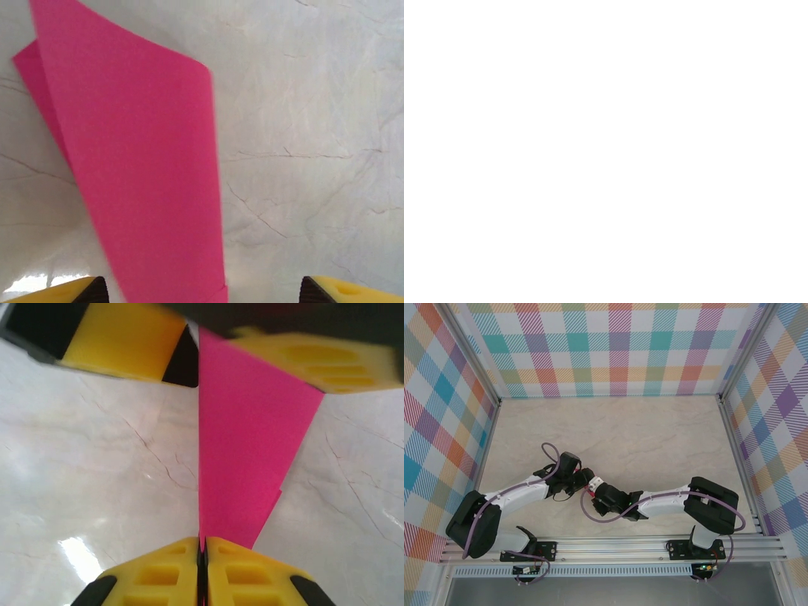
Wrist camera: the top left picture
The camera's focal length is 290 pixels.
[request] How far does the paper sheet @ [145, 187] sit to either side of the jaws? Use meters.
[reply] For the paper sheet @ [145, 187]: 0.024 m left.
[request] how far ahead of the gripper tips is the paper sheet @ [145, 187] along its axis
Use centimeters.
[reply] 4.3 cm more.
